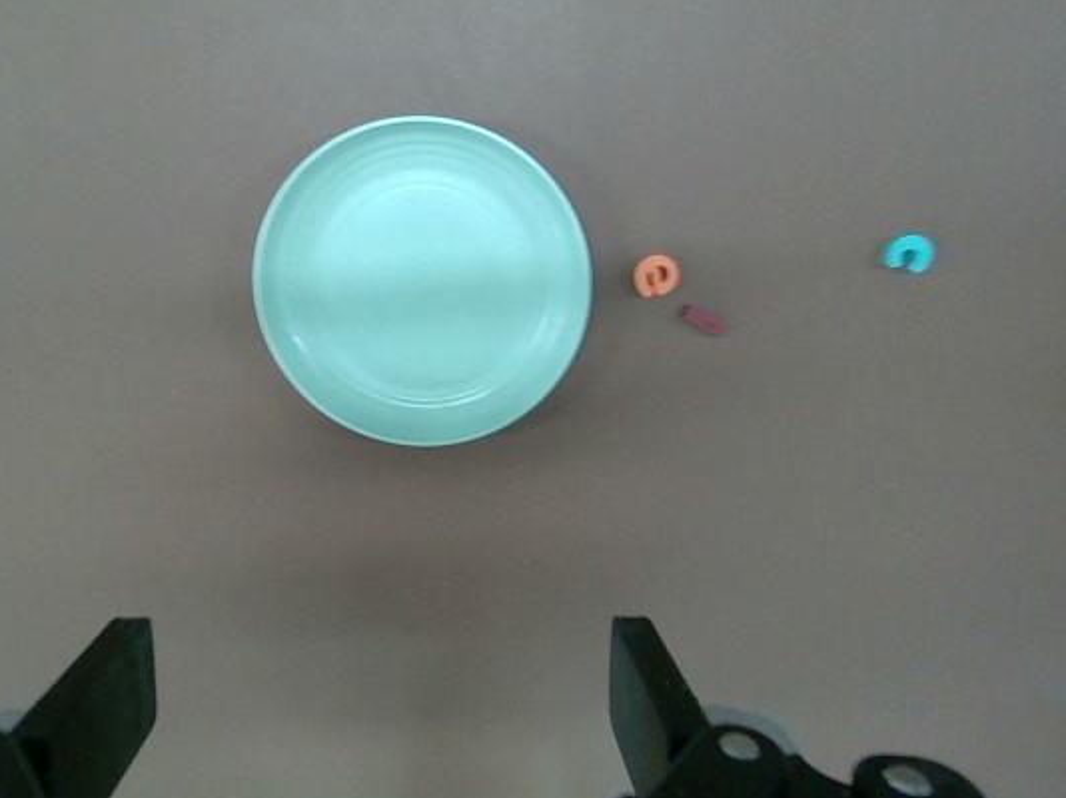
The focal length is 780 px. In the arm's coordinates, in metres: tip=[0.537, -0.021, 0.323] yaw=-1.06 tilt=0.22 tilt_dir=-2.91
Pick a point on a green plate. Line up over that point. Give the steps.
Green plate: pixel (424, 282)
Spot straight below the gripper: (447, 287)
Gap right in the picture ≈ -0.014 m
Gap up in the picture ≈ 0.003 m
Picture right, in the arm's axes = (cos(yaw), sin(yaw)) = (cos(-1.06), sin(-1.06)) = (0.489, -0.872)
Picture up, in the arm's axes = (-sin(yaw), cos(yaw)) = (0.872, 0.489)
Move = gap right × picture right + gap up × picture up = -0.014 × (0.489, -0.872) + 0.003 × (0.872, 0.489) = (-0.004, 0.014) m
Goal = tip + move = (0.537, -0.021) + (-0.004, 0.014) = (0.533, -0.007) m
Distance to move = √((-0.004)² + 0.014²) = 0.015 m
Lined up before moving (within 0.02 m)? 0.015 < 0.02, so yes
